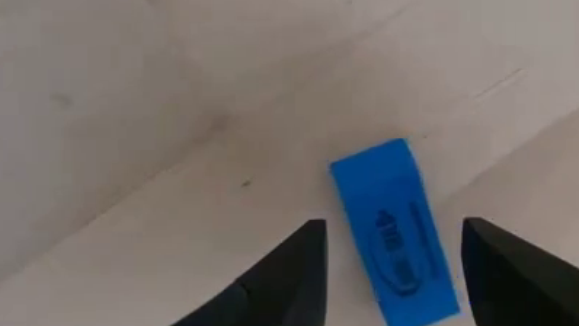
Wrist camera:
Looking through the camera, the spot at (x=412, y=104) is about 0.115 m away.
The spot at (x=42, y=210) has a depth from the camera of 0.116 m.
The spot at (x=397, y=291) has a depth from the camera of 0.116 m.
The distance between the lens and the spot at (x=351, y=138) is 0.116 m.
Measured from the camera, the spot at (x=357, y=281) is 0.124 m away.
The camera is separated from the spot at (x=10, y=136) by 0.112 m.
